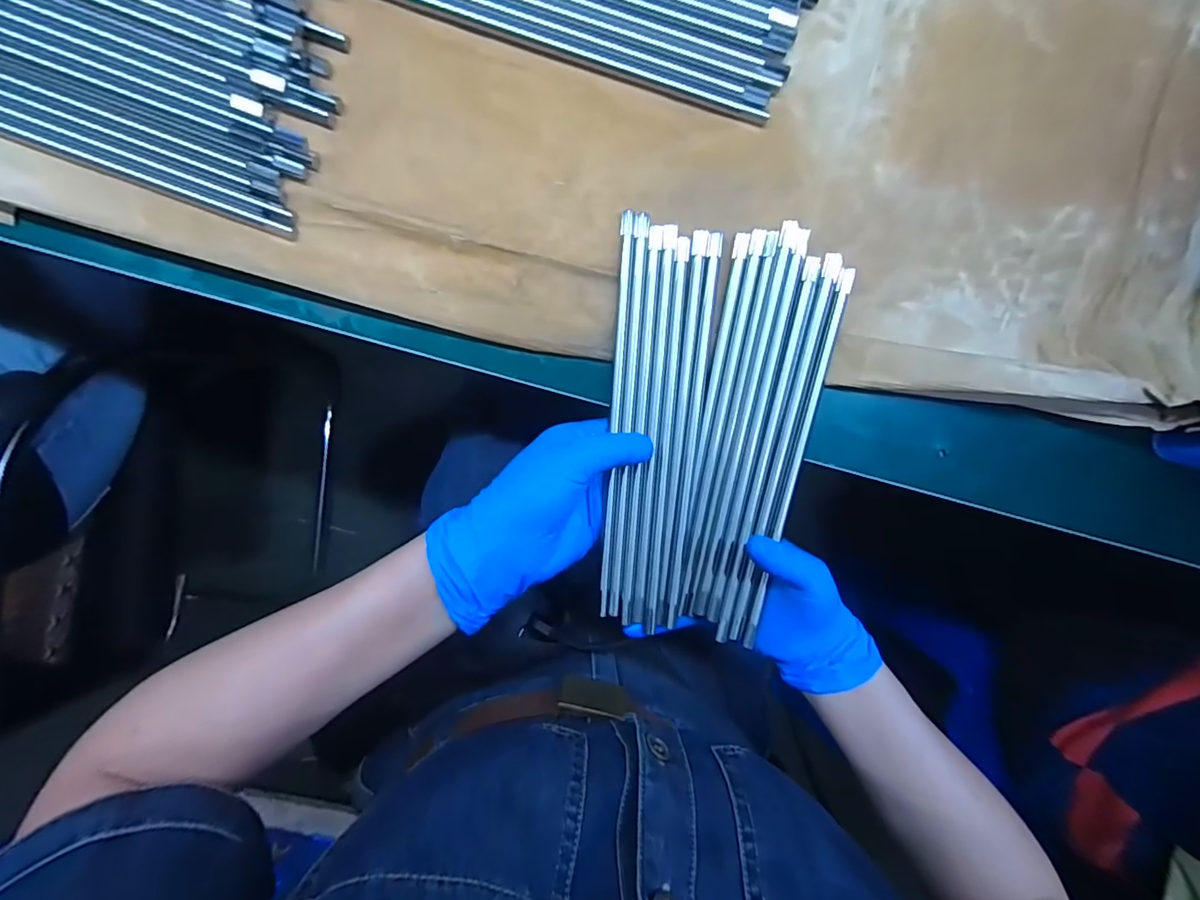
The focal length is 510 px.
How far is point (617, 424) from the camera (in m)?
0.300
